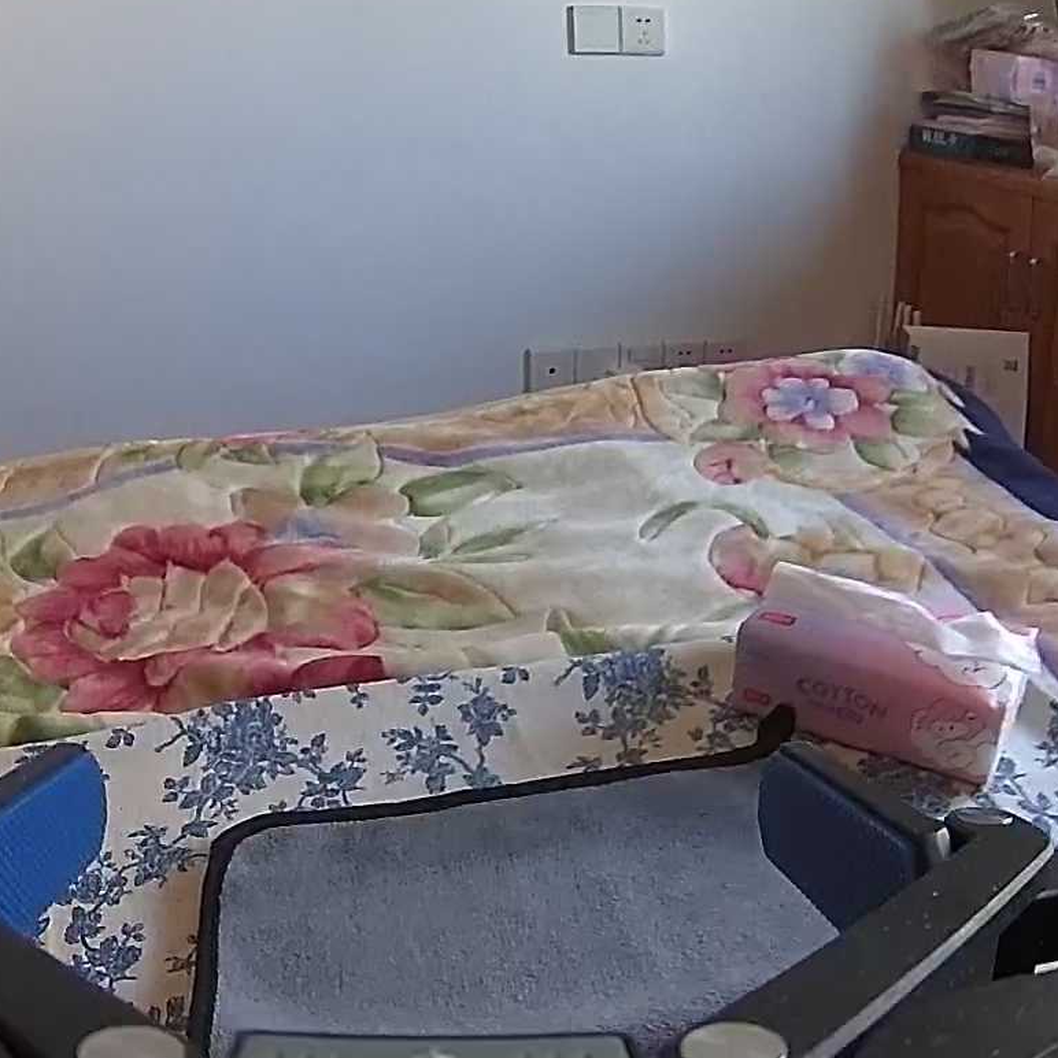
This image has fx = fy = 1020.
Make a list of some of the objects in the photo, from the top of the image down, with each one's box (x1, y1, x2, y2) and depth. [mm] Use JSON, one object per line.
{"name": "white wall socket", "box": [567, 4, 622, 56], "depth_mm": 1589}
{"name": "white wall socket", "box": [619, 5, 666, 56], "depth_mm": 1599}
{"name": "wooden door", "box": [898, 164, 1031, 329], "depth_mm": 1631}
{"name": "white wall socket", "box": [524, 348, 577, 392], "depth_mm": 1821}
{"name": "pink tissue pack", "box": [732, 566, 1037, 785], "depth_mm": 495}

